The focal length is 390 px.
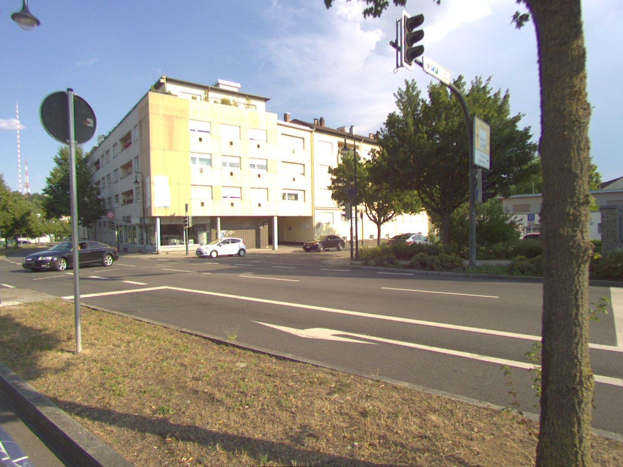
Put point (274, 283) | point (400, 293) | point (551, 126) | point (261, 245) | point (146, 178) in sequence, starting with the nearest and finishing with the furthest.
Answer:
point (551, 126) → point (400, 293) → point (274, 283) → point (146, 178) → point (261, 245)

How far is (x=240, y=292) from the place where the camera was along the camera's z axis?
410 inches

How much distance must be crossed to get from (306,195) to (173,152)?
15.2 metres

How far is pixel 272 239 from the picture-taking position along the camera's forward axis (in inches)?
1836

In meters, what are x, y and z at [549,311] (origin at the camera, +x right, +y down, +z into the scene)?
(4.49, 1.43, 7.52)

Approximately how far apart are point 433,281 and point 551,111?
429 inches

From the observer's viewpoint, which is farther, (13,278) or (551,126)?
(13,278)

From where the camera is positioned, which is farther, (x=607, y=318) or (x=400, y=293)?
(x=400, y=293)

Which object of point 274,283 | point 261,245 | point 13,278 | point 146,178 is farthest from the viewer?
point 261,245

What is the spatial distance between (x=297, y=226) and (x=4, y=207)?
3394 cm

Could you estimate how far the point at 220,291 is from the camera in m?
10.5

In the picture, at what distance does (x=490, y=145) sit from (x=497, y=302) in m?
8.42

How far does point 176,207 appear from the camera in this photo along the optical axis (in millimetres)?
32394

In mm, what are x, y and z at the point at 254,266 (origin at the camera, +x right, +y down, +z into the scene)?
(-2896, 1651, 19607)

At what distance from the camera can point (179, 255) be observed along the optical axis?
32.3 metres

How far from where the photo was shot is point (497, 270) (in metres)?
13.1

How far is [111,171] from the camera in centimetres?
4419

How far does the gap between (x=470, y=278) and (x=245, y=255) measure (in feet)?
64.7

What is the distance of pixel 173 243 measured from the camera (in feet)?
115

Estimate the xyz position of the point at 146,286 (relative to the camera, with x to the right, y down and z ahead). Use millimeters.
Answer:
(-5224, 1615, 12066)

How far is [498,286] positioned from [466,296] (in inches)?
87.8

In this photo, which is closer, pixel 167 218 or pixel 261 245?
pixel 167 218

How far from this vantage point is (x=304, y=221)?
43.8 meters
